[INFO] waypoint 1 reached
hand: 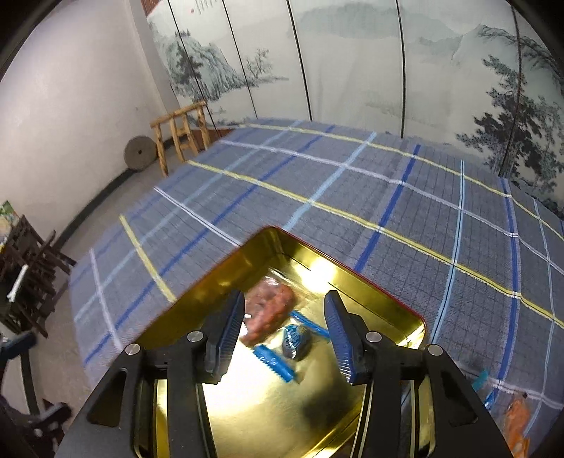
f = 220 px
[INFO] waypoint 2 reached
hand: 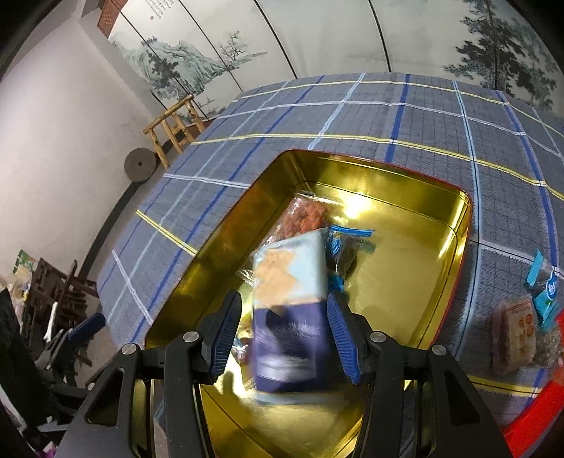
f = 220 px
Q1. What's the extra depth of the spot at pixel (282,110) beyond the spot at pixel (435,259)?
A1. Close to 9.2 inches.

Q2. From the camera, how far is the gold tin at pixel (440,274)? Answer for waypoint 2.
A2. It's 5.1 inches away.

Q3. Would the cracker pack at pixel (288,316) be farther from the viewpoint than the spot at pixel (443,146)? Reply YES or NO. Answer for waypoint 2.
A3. NO

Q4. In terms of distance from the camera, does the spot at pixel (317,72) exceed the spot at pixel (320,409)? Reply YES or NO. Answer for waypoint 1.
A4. YES

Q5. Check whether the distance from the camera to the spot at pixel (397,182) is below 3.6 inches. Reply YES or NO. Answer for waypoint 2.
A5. NO

